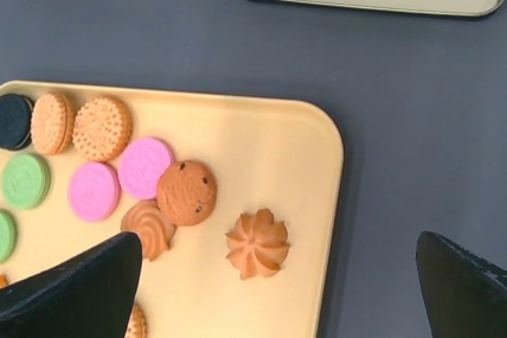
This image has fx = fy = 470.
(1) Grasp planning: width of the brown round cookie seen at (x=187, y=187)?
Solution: Roughly 0.041 m.
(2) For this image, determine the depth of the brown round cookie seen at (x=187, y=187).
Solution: Somewhere near 0.309 m.
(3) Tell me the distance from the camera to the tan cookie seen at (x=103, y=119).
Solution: It's roughly 0.336 m from the lens.
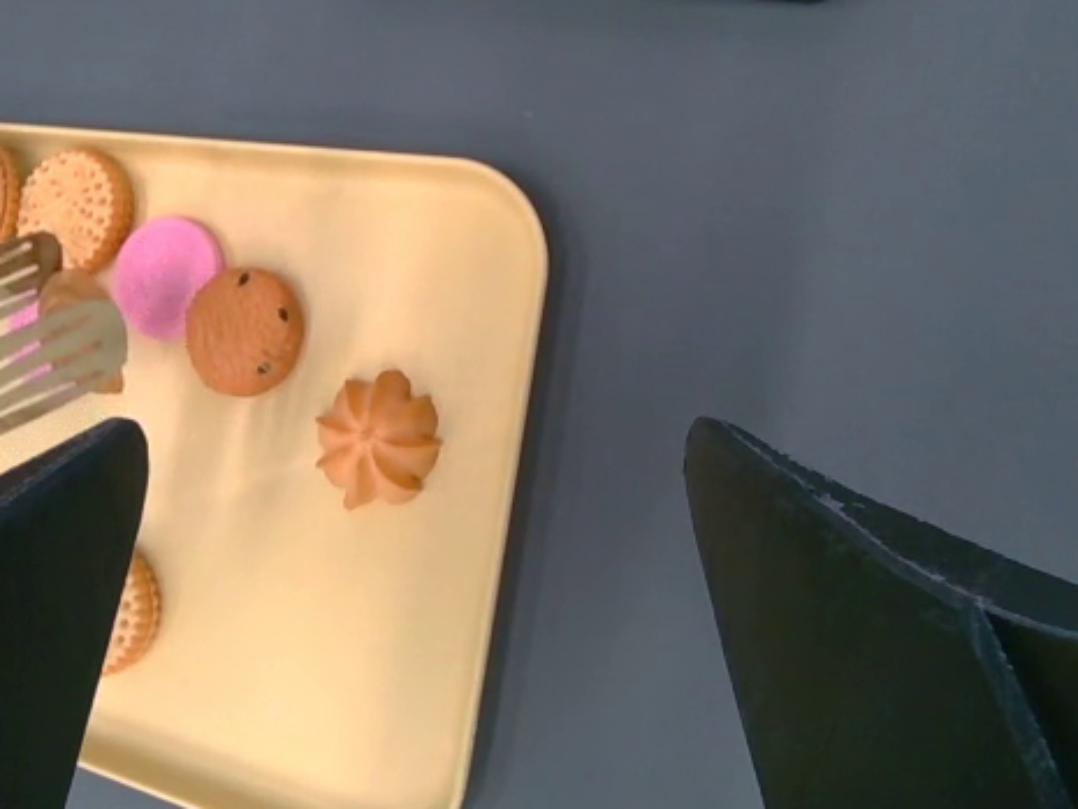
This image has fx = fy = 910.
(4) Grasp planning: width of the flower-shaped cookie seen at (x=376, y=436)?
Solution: Roughly 0.037 m.
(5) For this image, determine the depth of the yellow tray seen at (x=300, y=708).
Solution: Somewhere near 0.296 m.
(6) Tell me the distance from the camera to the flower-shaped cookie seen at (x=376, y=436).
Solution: It's roughly 0.288 m from the lens.
